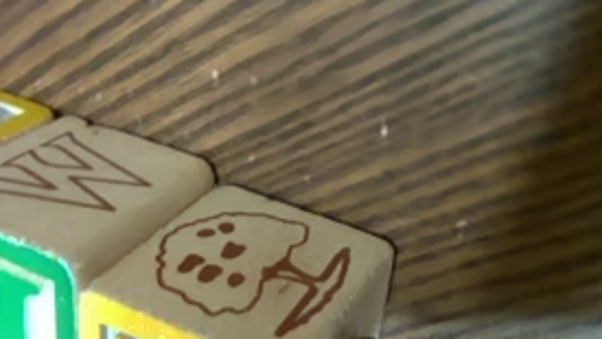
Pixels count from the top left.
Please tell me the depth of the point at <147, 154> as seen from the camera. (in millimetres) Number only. 112
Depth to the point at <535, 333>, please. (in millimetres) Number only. 99
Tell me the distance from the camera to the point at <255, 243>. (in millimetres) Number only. 99
